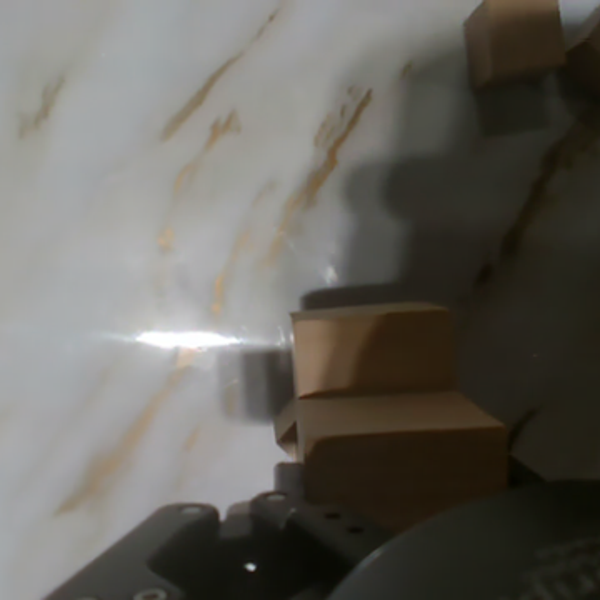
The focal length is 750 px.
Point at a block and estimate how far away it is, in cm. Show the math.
Pixel: (374, 350)
Edge pixels: (293, 354), (453, 345)
Size in pixels = √((453 - 293)² + (354 - 345)²) = 160 px
Physical size ≈ 5.0 cm
Depth = focal length × physical size / size in pixels = 750 × 5.0 / 160 = 23.4 cm
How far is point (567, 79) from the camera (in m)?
0.328
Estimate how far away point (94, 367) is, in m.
0.333
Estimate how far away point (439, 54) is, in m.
0.328
